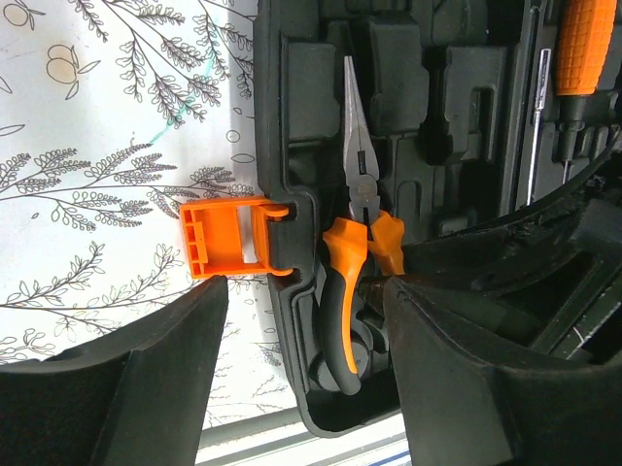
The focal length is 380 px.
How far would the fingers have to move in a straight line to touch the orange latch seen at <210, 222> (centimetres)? Distance from the claw tips to the orange latch seen at <210, 222> is estimated at 5.8cm.
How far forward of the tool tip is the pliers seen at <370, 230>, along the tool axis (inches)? The along-axis distance from the fingertips to the pliers seen at <370, 230> works out to 1.6in.
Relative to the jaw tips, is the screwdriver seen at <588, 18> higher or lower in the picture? The screwdriver seen at <588, 18> is higher in the picture.
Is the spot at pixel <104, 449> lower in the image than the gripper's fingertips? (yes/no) Yes.
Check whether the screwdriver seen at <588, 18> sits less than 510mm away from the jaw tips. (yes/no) yes
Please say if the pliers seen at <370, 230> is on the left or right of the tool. For alignment with the pliers seen at <370, 230>, the direction of travel is right.
